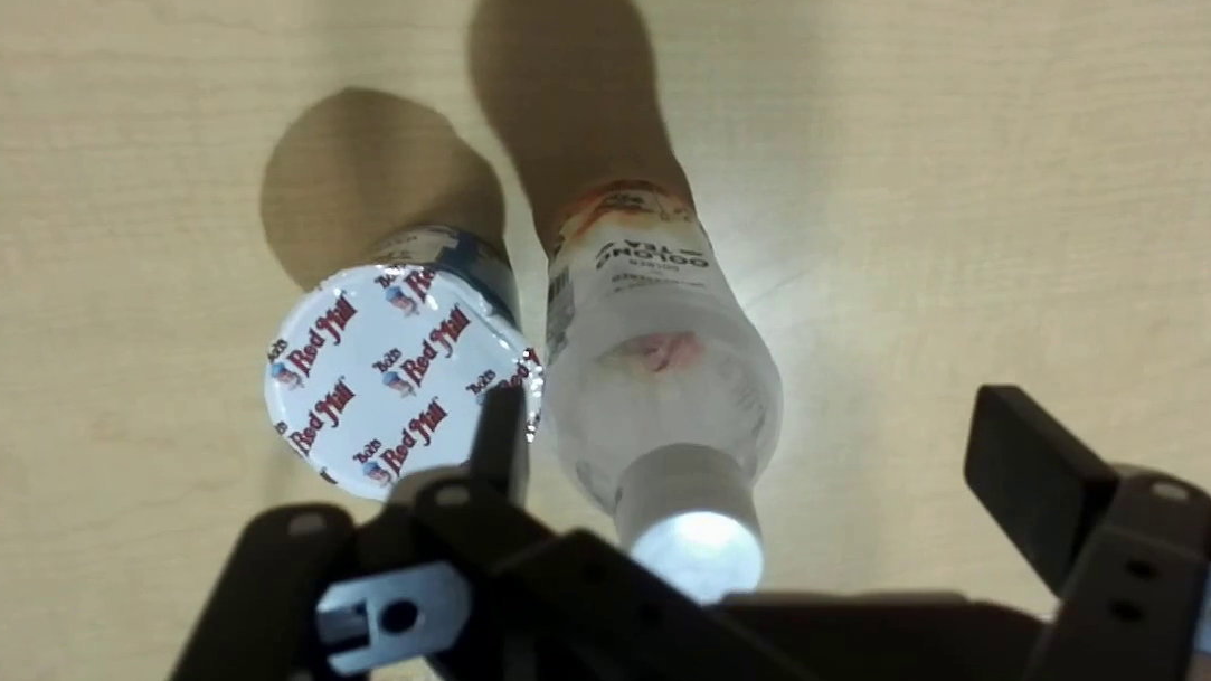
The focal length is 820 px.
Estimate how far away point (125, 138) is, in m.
0.330
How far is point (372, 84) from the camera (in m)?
0.327
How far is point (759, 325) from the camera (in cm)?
38.1
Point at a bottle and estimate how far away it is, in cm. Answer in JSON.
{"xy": [662, 391], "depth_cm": 19.6}
